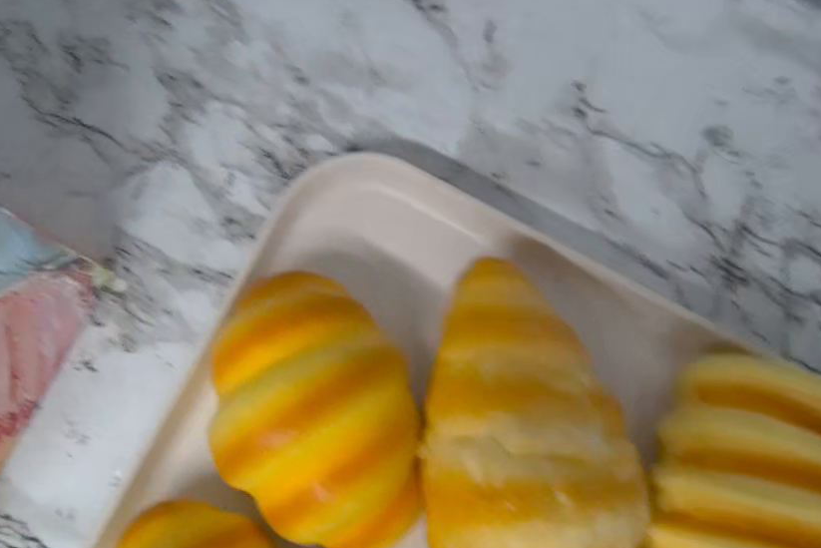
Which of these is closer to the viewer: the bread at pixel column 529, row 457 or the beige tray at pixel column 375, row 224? The bread, it seems.
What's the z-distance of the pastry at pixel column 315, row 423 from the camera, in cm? Roughly 19.5 centimeters from the viewpoint.
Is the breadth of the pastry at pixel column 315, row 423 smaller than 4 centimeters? No.
